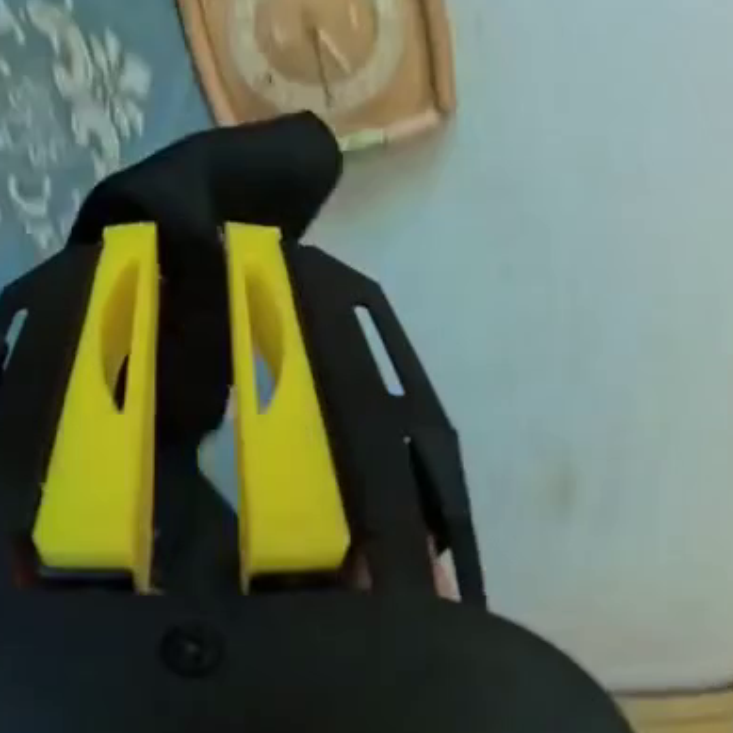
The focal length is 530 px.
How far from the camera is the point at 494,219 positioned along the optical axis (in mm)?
996

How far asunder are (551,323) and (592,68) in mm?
496

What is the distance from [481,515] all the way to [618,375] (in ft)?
1.750

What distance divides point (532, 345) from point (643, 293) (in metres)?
0.255

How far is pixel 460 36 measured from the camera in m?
0.813

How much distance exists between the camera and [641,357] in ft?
3.652

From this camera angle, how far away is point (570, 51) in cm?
80.3

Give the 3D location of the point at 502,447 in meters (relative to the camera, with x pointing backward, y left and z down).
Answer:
(-1.306, -0.332, 0.199)

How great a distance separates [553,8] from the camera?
2.509 ft

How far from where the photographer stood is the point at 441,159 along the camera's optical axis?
94.1 centimetres

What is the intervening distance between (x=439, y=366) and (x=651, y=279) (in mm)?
479

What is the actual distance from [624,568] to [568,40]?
141.1cm

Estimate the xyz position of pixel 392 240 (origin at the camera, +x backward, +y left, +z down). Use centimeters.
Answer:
(-104.6, -5.8, -24.6)

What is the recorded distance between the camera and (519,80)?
844 millimetres

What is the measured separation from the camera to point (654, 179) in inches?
35.81

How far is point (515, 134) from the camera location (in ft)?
2.953

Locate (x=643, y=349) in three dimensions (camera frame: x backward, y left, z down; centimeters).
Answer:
(-110.3, -60.1, -1.2)

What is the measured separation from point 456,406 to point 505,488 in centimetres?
30.8
